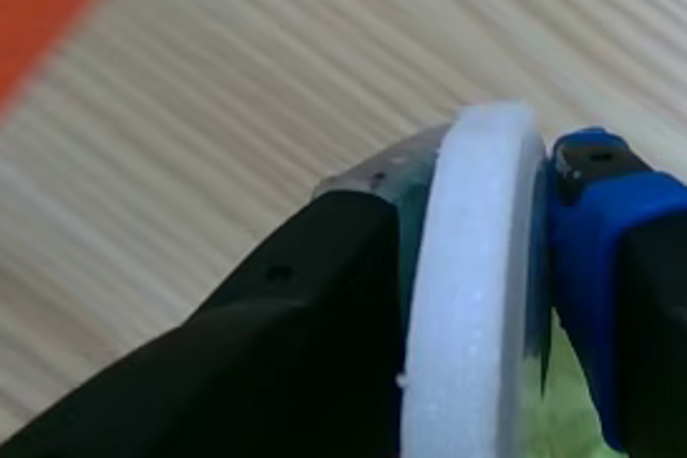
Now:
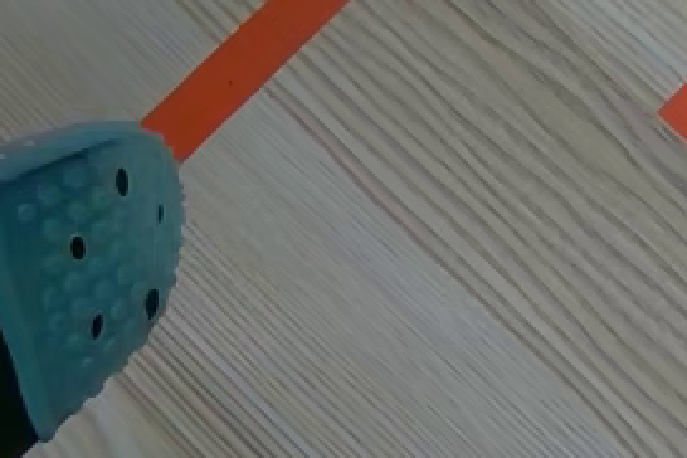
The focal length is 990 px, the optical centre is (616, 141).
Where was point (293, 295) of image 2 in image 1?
out of view
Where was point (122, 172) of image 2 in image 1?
on the gripper
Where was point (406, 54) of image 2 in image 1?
out of view
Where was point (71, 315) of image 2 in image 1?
on the gripper
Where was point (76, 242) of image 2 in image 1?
on the gripper
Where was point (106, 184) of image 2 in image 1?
on the gripper
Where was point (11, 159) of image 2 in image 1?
on the gripper
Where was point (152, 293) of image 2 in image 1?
on the gripper
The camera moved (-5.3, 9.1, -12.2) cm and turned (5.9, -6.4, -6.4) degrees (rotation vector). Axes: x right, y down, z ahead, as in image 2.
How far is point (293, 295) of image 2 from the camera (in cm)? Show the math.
In image 1: out of view, so can't triangulate
Depth by eye: about 28.9 cm
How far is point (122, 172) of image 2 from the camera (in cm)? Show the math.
In image 1: it moves with the camera, so can't triangulate
Depth by eye: about 10.7 cm
